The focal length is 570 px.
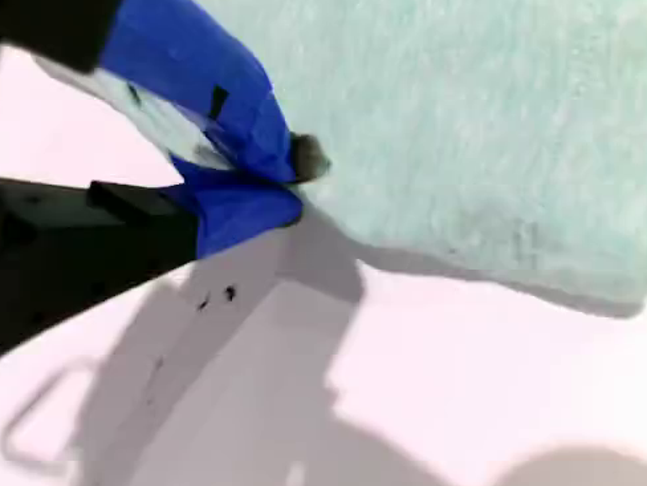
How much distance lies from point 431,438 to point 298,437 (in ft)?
0.083

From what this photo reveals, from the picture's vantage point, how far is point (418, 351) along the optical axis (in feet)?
0.344

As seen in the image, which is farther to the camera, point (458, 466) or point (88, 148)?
point (88, 148)

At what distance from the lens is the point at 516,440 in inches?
3.77

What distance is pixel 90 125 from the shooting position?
152 mm

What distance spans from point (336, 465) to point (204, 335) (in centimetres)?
4.0

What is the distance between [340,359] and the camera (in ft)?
0.363

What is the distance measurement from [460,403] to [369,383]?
17mm

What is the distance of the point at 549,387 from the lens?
0.095 meters

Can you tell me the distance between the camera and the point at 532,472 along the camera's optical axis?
0.307 ft

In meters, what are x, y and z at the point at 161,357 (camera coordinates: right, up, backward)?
(-0.035, -0.027, -0.128)

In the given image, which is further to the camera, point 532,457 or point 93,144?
point 93,144

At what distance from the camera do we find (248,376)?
0.118 metres

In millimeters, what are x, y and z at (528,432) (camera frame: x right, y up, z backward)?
(34, -34, -95)

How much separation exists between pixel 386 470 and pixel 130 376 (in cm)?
6.1

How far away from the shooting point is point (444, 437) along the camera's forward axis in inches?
3.94

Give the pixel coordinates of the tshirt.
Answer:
(489,68)
